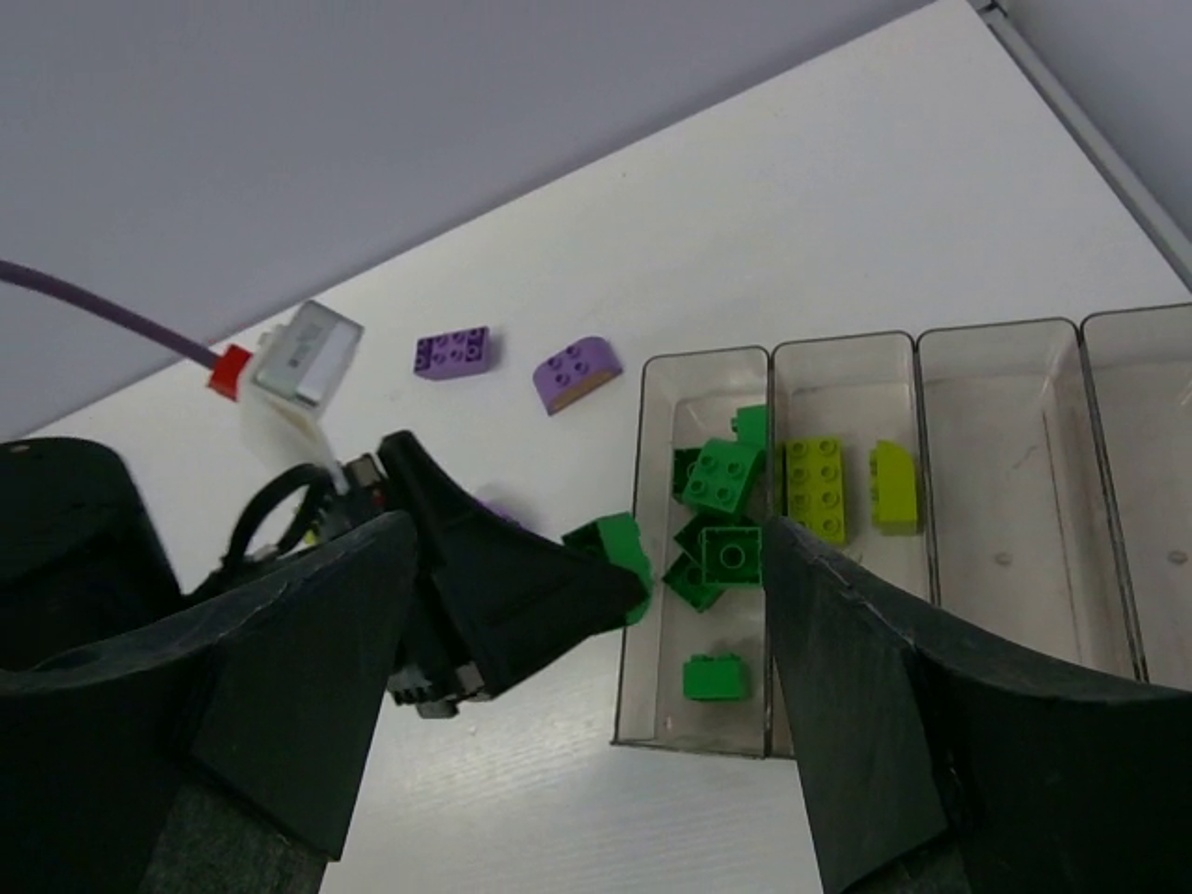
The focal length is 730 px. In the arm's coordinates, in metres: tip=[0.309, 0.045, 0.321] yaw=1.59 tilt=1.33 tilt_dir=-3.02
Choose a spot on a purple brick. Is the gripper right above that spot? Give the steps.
Purple brick: pixel (582, 367)
Spot straight below the gripper: (816, 694)
Error right in the image ≈ -0.135 m
Error up in the image ≈ 0.223 m
Image right, in the arm's axes = (cos(yaw), sin(yaw)) = (cos(1.59), sin(1.59)) = (-0.019, 1.000)
Image up, in the arm's axes = (-sin(yaw), cos(yaw)) = (-1.000, -0.019)
Move = error right * image right + error up * image up = -0.135 * (-0.019, 1.000) + 0.223 * (-1.000, -0.019) = (-0.220, -0.139) m
New position = tip + move = (0.309, 0.045) + (-0.220, -0.139) = (0.089, -0.094) m
Length of the move = sqrt((-0.220)^2 + (-0.139)^2) = 0.260 m
Lined up (within 0.02 m)? 0.260 >= 0.02, so no
